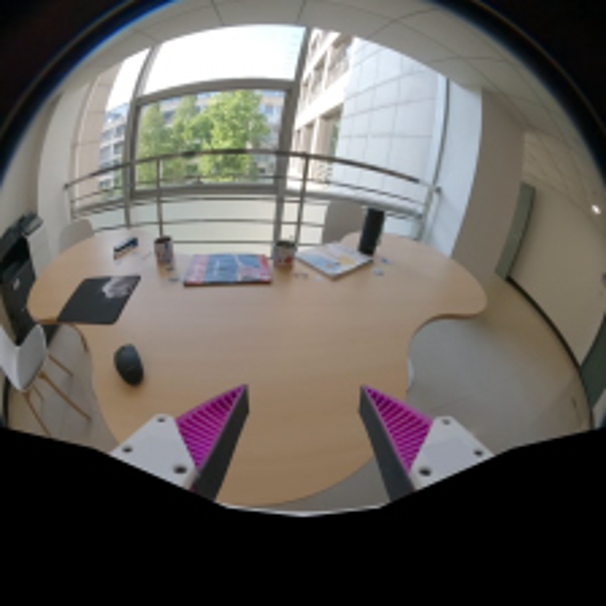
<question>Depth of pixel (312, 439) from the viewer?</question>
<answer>The camera is 13.5 inches from pixel (312, 439).</answer>
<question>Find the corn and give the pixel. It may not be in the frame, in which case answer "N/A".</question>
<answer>N/A</answer>
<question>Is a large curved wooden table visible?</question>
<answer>yep</answer>
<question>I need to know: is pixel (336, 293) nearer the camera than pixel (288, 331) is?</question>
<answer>nope</answer>
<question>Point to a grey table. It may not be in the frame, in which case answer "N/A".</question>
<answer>N/A</answer>
